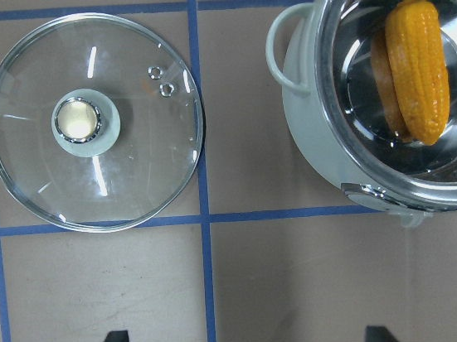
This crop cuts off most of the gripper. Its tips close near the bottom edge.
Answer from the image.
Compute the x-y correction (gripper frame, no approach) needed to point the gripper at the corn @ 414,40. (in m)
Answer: 0.169 right and 0.181 up
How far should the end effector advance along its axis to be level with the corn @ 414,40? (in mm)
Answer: 205
